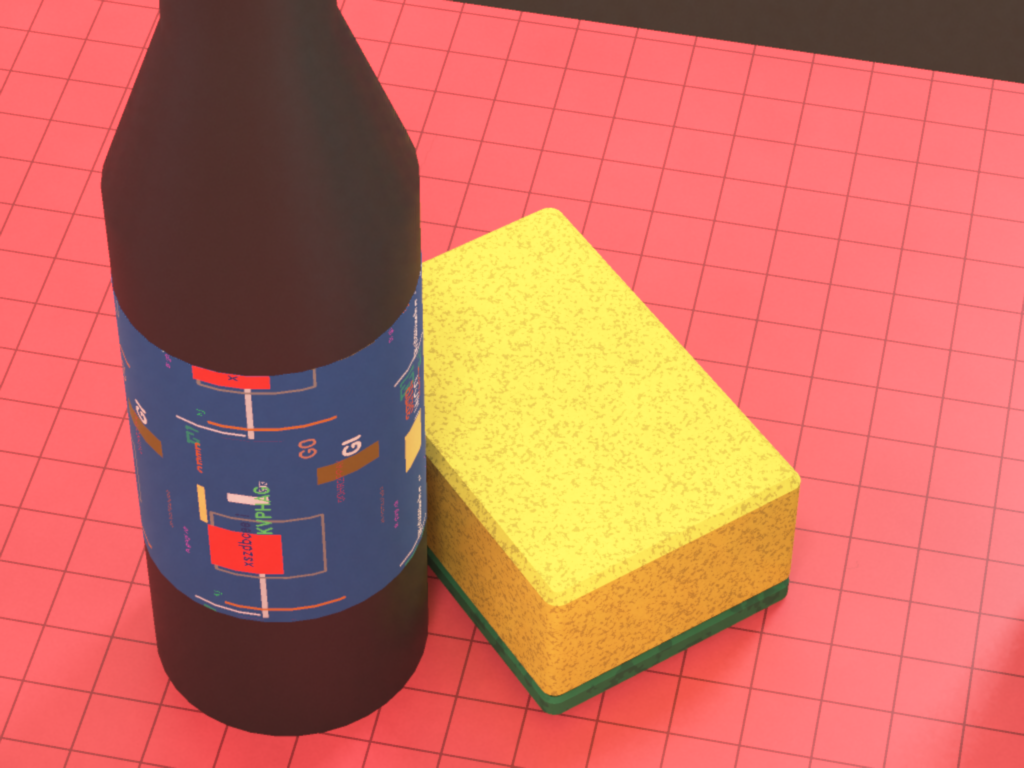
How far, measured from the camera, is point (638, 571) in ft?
2.215

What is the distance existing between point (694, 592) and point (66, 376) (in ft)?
0.543

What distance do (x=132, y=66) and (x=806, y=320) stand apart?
0.190 m

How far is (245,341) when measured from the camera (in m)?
0.600

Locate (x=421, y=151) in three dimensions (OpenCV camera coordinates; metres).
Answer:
(-0.023, -0.058, 0.812)

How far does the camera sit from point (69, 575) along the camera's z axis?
0.721 meters

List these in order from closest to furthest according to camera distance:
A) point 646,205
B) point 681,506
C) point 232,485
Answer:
1. point 232,485
2. point 681,506
3. point 646,205

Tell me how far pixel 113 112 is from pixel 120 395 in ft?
0.317

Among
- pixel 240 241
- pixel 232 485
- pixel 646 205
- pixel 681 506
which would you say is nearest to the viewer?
pixel 240 241

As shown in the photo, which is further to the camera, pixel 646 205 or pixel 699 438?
pixel 646 205

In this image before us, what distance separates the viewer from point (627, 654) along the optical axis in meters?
0.695

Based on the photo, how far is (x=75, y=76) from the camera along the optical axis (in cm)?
83.0

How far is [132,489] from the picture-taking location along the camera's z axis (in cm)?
73.8

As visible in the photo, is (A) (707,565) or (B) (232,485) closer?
(B) (232,485)

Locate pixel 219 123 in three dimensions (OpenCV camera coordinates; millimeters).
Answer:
(-52, -46, 574)

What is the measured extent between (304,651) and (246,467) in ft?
0.196

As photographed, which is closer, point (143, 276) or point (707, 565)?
point (143, 276)

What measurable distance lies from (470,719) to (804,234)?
167 millimetres

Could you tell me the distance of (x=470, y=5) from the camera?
2.786 feet

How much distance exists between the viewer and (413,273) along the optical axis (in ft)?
2.024

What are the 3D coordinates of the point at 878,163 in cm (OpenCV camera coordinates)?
(9.2, -5.5, 81.1)

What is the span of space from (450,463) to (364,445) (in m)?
0.061

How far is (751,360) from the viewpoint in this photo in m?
0.766
